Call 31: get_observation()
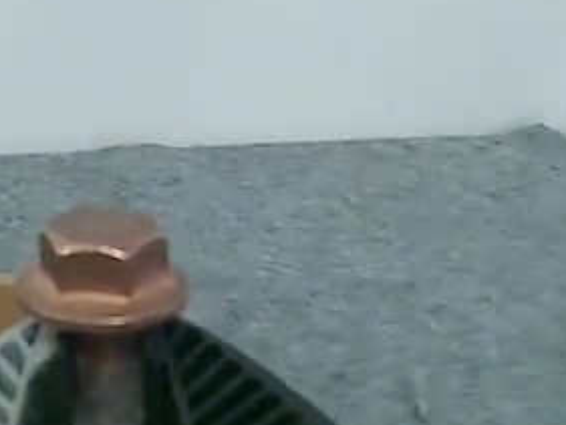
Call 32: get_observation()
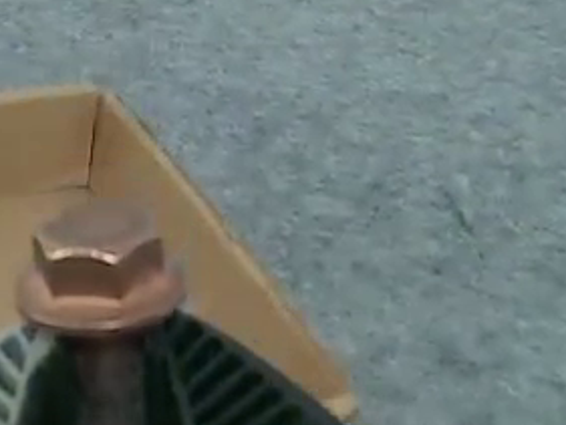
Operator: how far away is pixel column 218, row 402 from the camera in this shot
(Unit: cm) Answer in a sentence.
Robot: Its depth is about 10.4 cm.
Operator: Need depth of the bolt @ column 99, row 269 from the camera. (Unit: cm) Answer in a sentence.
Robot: It's about 11.2 cm away.
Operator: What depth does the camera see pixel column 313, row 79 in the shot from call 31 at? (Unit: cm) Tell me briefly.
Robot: 65.1 cm from the camera.
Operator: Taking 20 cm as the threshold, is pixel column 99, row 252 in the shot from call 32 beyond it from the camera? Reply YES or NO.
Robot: NO
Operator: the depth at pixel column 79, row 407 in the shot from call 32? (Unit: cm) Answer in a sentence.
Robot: It's about 12.0 cm away.
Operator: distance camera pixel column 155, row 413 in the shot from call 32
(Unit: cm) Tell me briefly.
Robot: Estimated at 11.7 cm.
